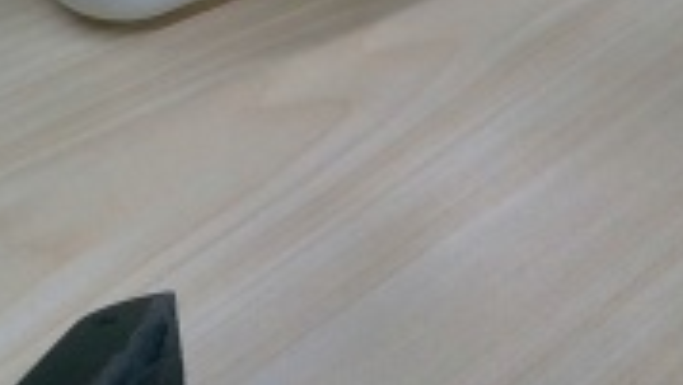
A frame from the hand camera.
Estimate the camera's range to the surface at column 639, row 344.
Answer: I'd say 17.5 centimeters.
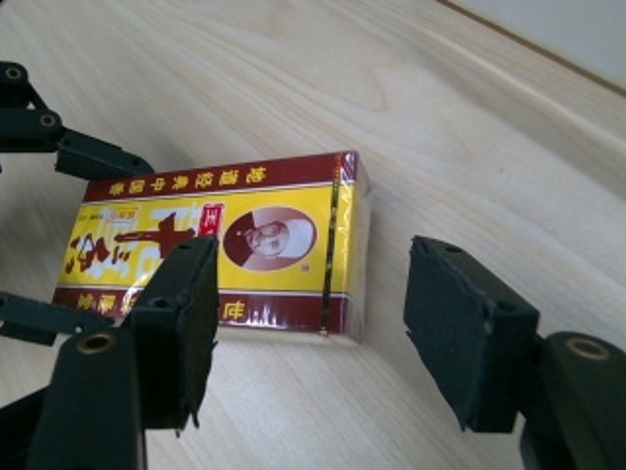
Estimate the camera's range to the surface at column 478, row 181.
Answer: I'd say 15.8 centimeters.
